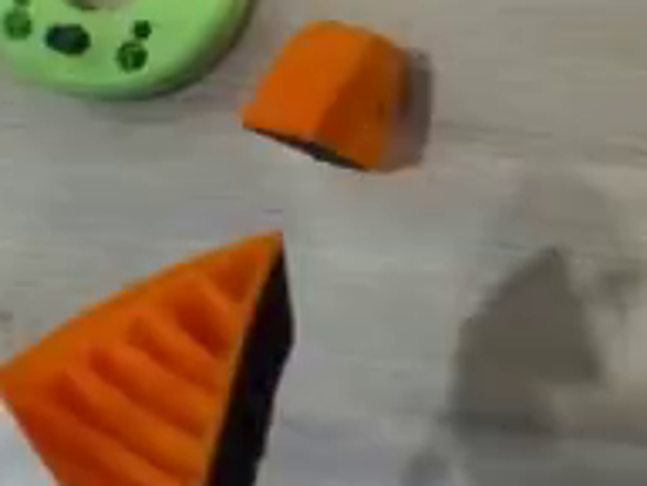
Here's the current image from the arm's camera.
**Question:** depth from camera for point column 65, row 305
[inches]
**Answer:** Approximately 16.8 inches

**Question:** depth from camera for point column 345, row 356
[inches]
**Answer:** Approximately 16.0 inches

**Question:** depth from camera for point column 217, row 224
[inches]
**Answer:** Approximately 16.4 inches

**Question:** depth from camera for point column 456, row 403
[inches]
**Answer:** Approximately 15.6 inches

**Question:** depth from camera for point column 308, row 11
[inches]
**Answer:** Approximately 16.2 inches

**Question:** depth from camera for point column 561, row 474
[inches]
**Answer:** Approximately 15.2 inches

